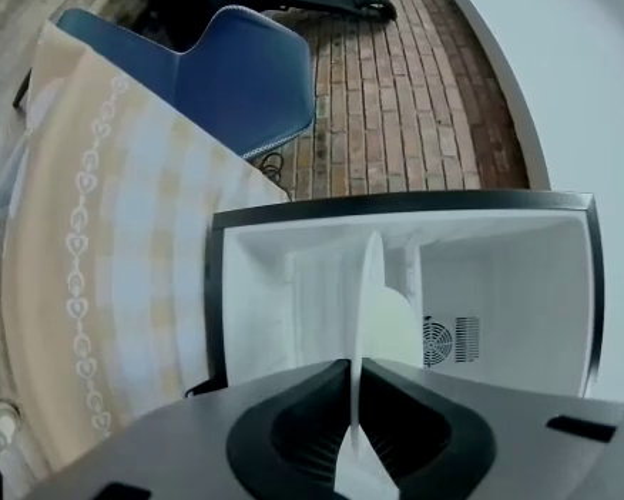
please estimate depth for pixel 446,254
Give it in cm. Roughly is fine.
Roughly 33 centimetres
what depth is pixel 244,268 at
Give it in cm. Roughly is fine.
Roughly 27 centimetres
Based on this photo, what's the distance between pixel 433,269 and pixel 425,114? Give it in cm. Roughly is fine.
Roughly 55 centimetres
